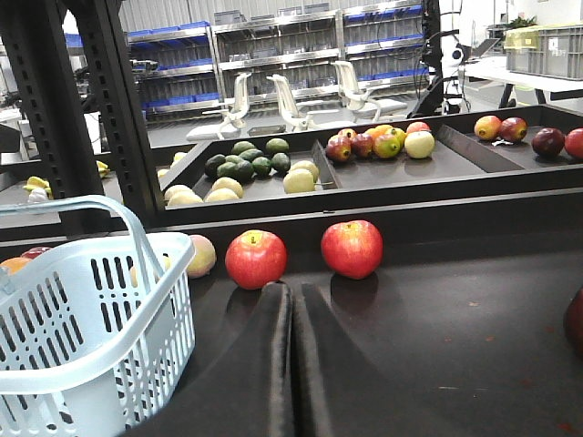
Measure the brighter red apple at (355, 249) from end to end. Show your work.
Actual size ~ 9.3 cm
Opposite edges: (322, 249), (382, 249)
Size in the image = 382 - 322 = 60 px
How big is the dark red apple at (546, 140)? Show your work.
Actual size ~ 7.2 cm
Opposite edges: (538, 132), (558, 152)
Size in the image = sqrt((558 - 538)**2 + (152 - 132)**2) = 28 px
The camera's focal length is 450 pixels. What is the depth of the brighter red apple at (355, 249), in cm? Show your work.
Depth = focal length * actual size / size in the image = 450 * 9.3 / 60 = 69.8 cm
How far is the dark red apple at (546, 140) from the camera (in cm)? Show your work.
Depth = focal length * actual size / size in the image = 450 * 7.2 / 28 = 115.7 cm
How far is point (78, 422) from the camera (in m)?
0.37
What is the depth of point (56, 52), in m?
0.81
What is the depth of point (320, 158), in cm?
136.5
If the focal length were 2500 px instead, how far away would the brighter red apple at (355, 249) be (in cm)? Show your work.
Depth = focal length * actual size / size in the image = 2500 * 9.3 / 60 = 387.5 cm
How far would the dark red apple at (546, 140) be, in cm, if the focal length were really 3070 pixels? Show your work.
Depth = focal length * actual size / size in the image = 3070 * 7.2 / 28 = 789.4 cm
